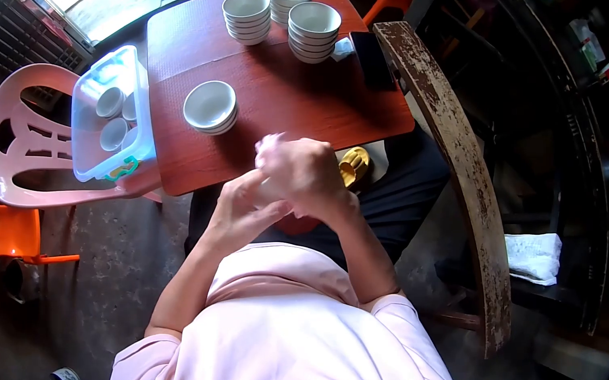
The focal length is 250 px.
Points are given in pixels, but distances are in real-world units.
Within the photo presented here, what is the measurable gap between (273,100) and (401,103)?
29.8cm

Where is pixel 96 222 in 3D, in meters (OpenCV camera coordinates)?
(-1.075, 0.163, 0.943)

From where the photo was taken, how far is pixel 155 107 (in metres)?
0.485

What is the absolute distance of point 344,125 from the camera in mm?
515

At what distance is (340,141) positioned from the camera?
0.506 meters

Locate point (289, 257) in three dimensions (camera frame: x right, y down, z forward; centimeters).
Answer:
(-2.4, 11.5, 40.9)

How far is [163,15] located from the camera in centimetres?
51.3

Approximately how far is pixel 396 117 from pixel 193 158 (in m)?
0.459

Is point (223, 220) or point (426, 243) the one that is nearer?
point (223, 220)

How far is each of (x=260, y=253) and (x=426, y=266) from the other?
100.0 centimetres

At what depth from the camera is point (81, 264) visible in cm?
88.8

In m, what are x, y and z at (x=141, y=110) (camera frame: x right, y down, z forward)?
(-0.344, -0.179, 0.429)

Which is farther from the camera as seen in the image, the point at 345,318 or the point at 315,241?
the point at 315,241

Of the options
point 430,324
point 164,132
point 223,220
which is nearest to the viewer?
point 223,220

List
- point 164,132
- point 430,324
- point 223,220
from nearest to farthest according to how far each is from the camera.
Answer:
point 223,220, point 164,132, point 430,324

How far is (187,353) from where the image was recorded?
196 millimetres

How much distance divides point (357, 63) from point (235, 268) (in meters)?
0.521

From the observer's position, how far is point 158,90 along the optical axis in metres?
0.490

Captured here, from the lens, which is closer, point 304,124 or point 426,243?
point 304,124

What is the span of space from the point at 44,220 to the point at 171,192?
55.08 inches

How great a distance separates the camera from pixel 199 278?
0.941 feet

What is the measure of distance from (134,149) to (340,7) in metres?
0.636

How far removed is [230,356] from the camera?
203mm
